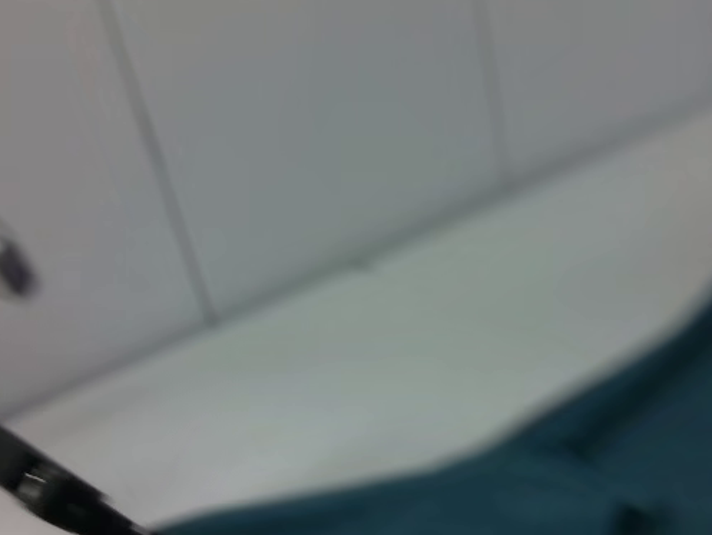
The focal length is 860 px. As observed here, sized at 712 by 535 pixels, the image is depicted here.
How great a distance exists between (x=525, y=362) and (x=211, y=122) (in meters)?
0.387

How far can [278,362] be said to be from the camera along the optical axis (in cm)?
71.7

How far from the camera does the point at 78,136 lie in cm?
76.6

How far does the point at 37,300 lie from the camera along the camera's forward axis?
78.2 centimetres

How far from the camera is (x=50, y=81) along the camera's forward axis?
745 mm

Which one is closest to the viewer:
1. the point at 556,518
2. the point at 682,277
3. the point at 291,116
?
the point at 556,518

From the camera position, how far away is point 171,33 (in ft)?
2.580

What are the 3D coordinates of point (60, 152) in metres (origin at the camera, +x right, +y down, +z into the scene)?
(-0.257, -0.100, 0.762)

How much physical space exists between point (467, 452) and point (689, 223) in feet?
1.144

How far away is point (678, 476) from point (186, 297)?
518mm

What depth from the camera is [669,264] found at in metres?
0.699

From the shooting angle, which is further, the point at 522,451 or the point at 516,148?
the point at 516,148

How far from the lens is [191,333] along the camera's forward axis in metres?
0.838

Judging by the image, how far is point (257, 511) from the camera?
53.7 cm

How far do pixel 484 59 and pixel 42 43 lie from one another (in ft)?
1.517

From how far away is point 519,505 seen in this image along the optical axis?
0.482m

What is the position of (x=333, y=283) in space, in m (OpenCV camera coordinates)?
(-0.022, 0.015, 0.842)

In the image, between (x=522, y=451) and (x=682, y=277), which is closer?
(x=522, y=451)

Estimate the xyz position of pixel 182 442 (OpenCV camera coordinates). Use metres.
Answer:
(-0.128, 0.129, 0.638)

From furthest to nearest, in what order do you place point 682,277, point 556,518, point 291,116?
point 291,116 → point 682,277 → point 556,518

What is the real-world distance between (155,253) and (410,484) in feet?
1.324

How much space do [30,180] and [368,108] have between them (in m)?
0.341

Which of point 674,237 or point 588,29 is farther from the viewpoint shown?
point 588,29
